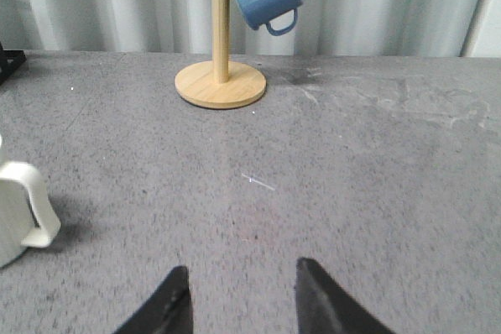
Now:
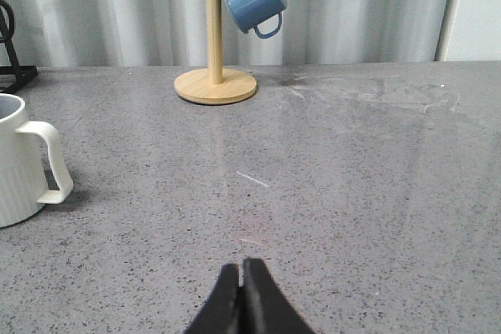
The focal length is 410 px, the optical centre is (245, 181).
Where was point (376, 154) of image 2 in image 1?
[397, 185]
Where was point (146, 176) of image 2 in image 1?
[143, 206]
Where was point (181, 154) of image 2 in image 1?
[182, 177]
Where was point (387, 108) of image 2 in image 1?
[409, 120]
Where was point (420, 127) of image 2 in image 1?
[447, 148]
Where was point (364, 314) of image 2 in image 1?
out of view
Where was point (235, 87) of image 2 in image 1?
[242, 88]
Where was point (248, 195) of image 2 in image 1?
[255, 237]
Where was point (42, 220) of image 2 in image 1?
[26, 264]
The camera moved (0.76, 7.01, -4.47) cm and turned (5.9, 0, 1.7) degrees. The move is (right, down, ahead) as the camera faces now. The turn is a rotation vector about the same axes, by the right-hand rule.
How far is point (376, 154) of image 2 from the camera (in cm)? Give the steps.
Same point in image 1: (397, 185)
Lens distortion: small
Corrected for the turn = (397, 185) rotated by (-5.9, 0, -1.7) degrees = (399, 223)
Parallax in y = 223 - 154 = 69 px
Pixels from centre = 223 - 181 = 42 px
Depth = (focal length * move down - pixels from centre * move ahead) / parallax = (410 * 7.01 - 42 * (-4.47)) / 69 = (2874.1 - (-187.74)) / 69 = 3061.84 / 69 = 44.4 cm
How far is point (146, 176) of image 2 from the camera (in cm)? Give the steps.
Same point in image 1: (143, 206)
Lens distortion: small
Corrected for the turn = (143, 206) rotated by (-5.9, 0, -1.7) degrees = (143, 252)
Parallax in y = 252 - 176 = 76 px
Pixels from centre = 252 - 181 = 71 px
Depth = (focal length * move down - pixels from centre * move ahead) / parallax = (410 * 7.01 - 71 * (-4.47)) / 76 = (2874.1 - (-317.37)) / 76 = 3191.47 / 76 = 42.0 cm
